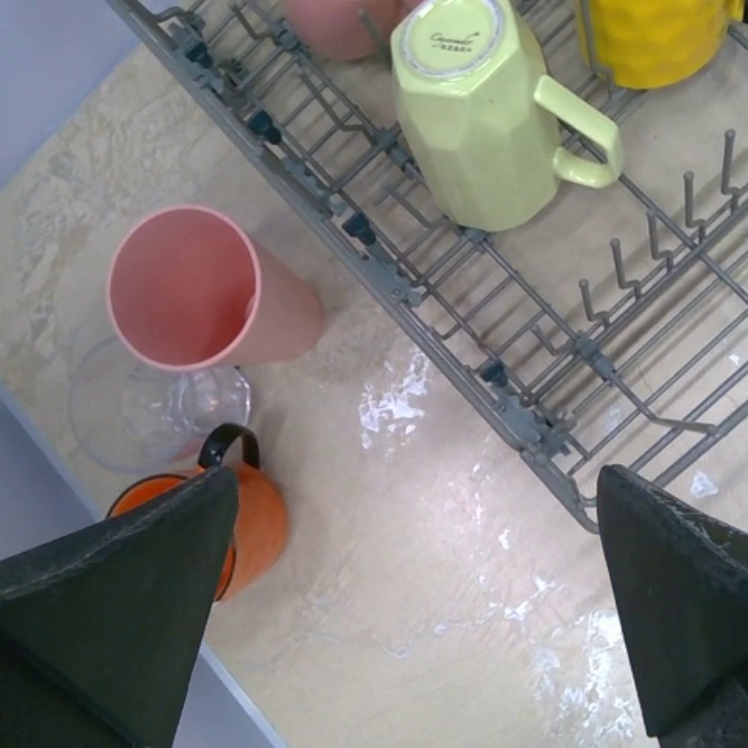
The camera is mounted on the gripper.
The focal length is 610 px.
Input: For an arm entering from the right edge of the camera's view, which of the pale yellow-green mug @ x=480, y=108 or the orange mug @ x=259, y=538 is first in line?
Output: the pale yellow-green mug
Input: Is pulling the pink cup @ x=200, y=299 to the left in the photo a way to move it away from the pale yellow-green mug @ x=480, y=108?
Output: yes
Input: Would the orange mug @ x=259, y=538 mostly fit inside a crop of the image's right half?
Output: no
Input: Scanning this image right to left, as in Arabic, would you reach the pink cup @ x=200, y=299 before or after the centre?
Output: after
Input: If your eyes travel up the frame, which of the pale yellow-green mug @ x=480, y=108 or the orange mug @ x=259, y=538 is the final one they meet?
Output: the pale yellow-green mug
